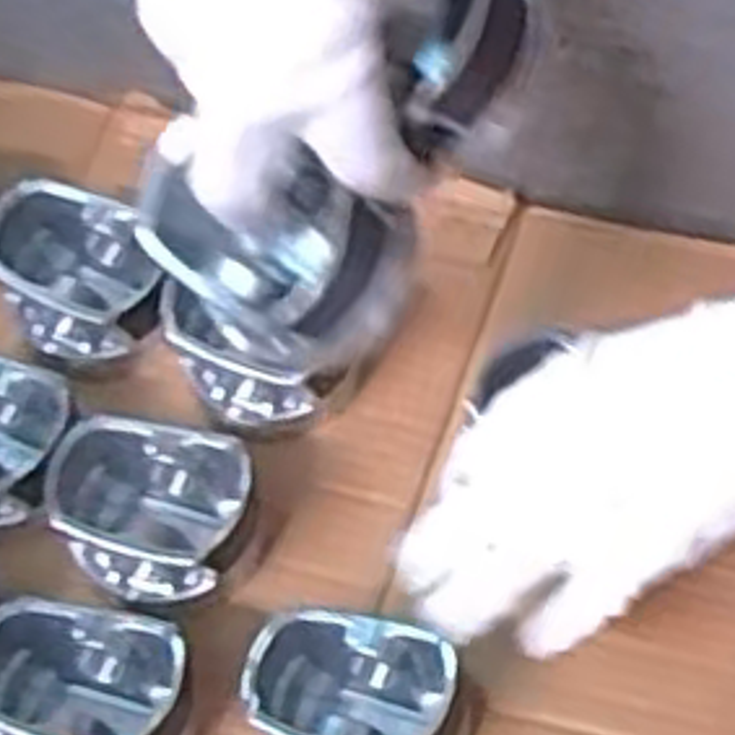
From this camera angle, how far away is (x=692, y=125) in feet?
2.031

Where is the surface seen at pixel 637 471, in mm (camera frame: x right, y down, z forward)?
(84, 32, 456)

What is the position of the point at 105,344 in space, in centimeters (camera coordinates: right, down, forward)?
(-10.9, -0.8, 65.6)

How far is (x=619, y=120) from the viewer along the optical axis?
0.627 metres

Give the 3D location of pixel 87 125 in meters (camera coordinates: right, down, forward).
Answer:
(-0.126, -0.108, 0.725)

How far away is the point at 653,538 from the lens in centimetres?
45.4

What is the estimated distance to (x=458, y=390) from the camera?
25.46 inches

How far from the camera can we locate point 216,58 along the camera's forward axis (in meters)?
0.437

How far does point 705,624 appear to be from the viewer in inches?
22.15

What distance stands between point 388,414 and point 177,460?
9.4cm

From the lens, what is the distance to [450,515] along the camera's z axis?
47.5 cm

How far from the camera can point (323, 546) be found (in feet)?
2.005

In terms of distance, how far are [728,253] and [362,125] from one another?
0.914ft

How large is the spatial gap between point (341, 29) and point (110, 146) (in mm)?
332

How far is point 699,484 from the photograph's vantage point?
45.0 cm
